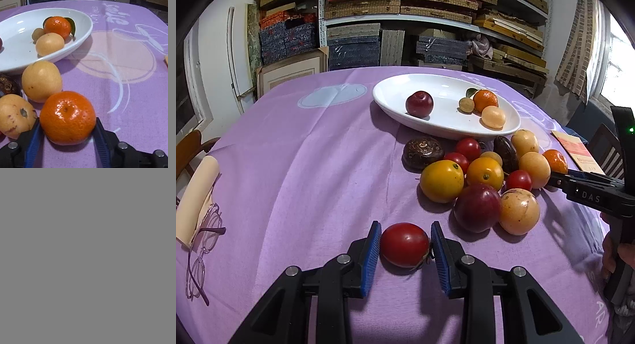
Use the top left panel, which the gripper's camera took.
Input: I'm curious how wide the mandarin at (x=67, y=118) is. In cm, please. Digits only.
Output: 4.6
